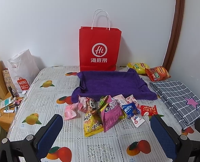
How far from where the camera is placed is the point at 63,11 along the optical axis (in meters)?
0.512

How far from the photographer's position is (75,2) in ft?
1.590

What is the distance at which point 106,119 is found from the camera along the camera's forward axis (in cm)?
32.0

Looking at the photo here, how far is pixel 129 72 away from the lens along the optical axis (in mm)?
617

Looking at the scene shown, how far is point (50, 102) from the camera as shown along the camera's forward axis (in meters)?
0.416

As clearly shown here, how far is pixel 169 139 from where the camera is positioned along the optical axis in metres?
0.061

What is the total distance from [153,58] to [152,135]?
2.159 ft

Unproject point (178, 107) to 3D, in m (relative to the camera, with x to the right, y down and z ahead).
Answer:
(0.353, 0.119, 0.362)

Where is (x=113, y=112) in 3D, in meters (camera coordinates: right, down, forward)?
(0.041, 0.099, 0.319)

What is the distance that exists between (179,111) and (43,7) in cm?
93.6

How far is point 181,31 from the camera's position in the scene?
56.6 cm

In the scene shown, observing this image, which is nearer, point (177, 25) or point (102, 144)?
point (102, 144)

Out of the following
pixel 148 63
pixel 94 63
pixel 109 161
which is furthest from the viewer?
pixel 148 63

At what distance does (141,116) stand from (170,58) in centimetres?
64.7

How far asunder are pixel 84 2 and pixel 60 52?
0.367 metres

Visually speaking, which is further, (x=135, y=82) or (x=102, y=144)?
(x=135, y=82)

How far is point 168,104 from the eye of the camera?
0.413 m
